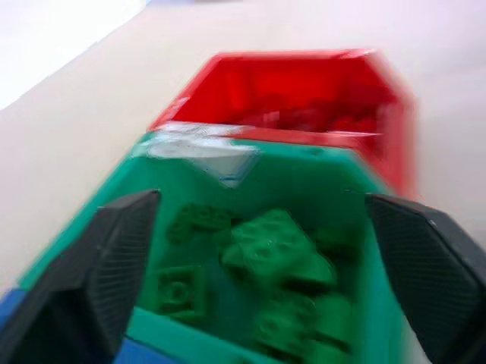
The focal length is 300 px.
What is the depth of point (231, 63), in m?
0.276
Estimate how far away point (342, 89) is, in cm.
25.8
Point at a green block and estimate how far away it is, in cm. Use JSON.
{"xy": [181, 283], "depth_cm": 18.3}
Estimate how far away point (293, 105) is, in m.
0.283
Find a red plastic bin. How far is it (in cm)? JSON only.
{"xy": [331, 98], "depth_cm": 26.7}
